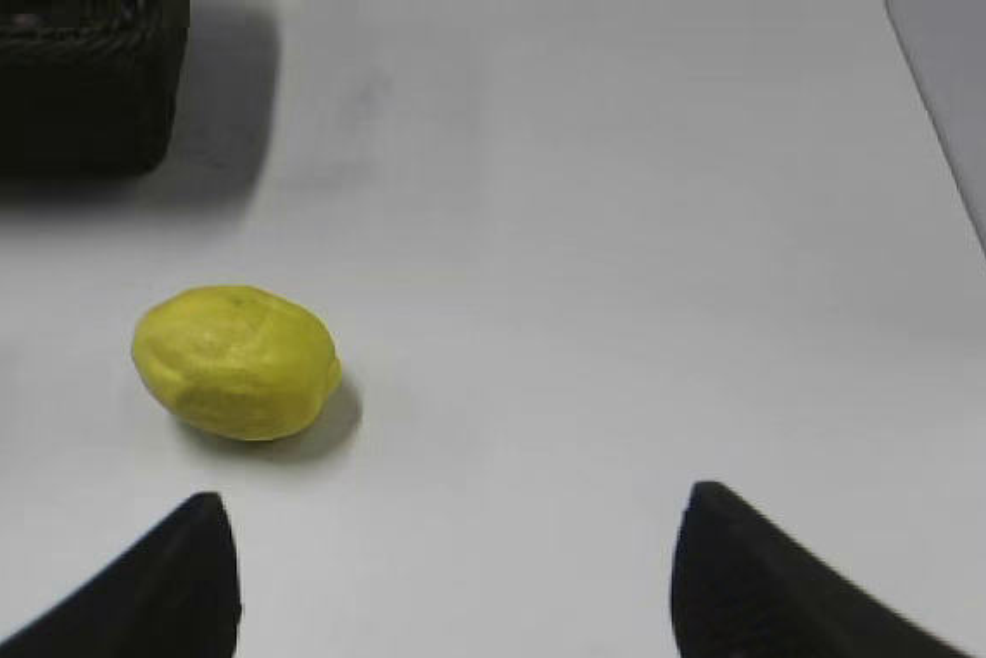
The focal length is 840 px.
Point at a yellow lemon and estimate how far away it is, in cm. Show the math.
Pixel: (237, 361)
Edge pixels: (135, 363), (341, 363)
Apparent span = 341 − 135 = 206 px
Actual span ≈ 8.6 cm
Distance from the camera = focal length × actual span / apparent span = 840 × 8.6 / 206 = 35.1 cm
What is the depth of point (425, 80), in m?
0.551
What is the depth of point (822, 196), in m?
0.491
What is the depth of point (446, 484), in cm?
37.6
